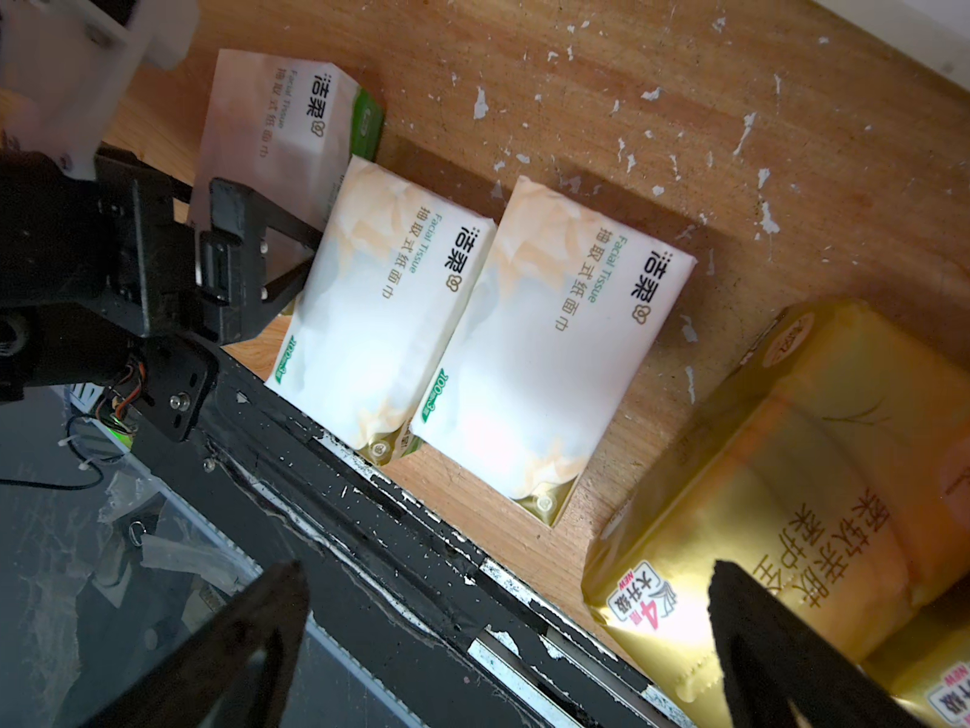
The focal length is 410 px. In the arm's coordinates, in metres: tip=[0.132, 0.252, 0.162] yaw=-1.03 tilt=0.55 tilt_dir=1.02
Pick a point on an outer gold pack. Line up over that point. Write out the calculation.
Outer gold pack: at (854, 471)
Going straight down, the gripper lands at: (572, 475)
Error right in the image ≈ 0.100 m
Error up in the image ≈ 0.015 m
Image right, in the arm's axes = (cos(yaw), sin(yaw)) = (cos(-1.03), sin(-1.03)) = (0.515, -0.857)
Image up, in the arm's axes = (-sin(yaw), cos(yaw)) = (0.857, 0.515)
Move = error right · image right + error up · image up = 0.100 · (0.515, -0.857) + 0.015 · (0.857, 0.515) = (0.064, -0.078) m
Goal = tip + move = (0.132, 0.252) + (0.064, -0.078) = (0.196, 0.174) m
Length of the move = √(0.064² + (-0.078)²) = 0.101 m
Lined up before the move (within 0.02 m)? 0.101 ≥ 0.02, so no
